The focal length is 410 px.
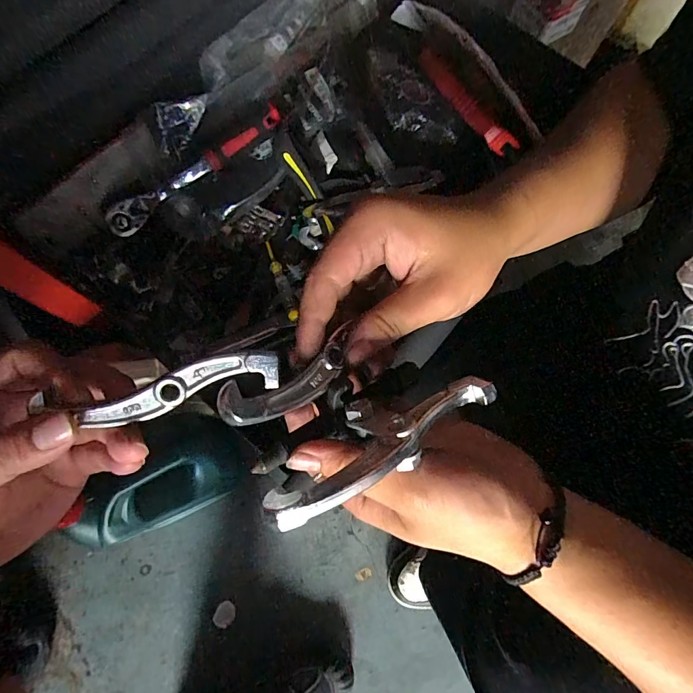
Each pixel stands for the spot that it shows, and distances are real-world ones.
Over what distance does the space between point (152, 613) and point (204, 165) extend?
0.699 meters

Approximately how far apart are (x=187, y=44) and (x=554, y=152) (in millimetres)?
406

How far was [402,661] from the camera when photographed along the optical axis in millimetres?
649

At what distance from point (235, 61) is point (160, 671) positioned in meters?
0.887

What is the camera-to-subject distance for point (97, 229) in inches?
20.13

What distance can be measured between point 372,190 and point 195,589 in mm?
684

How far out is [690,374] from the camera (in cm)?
24.5

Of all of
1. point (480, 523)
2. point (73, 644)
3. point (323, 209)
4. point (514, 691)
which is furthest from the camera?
point (73, 644)

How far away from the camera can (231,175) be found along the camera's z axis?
1.688 feet

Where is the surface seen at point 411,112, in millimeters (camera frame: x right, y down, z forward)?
(80, -288, 500)

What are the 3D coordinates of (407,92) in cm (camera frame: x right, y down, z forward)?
(7.7, -31.9, 51.2)

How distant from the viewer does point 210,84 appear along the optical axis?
50.0 centimetres

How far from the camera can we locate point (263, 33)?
0.526 m

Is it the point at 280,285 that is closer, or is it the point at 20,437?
the point at 20,437

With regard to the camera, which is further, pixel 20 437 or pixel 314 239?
pixel 314 239

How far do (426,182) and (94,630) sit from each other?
85.0cm

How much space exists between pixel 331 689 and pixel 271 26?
3.044 ft

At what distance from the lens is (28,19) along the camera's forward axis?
0.315 metres

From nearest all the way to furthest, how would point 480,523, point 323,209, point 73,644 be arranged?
point 480,523, point 323,209, point 73,644

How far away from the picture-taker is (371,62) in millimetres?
528

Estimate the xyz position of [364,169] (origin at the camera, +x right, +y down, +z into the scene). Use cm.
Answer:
(2.4, -23.2, 53.3)

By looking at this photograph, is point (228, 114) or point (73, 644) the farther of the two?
point (73, 644)

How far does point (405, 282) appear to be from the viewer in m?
0.223
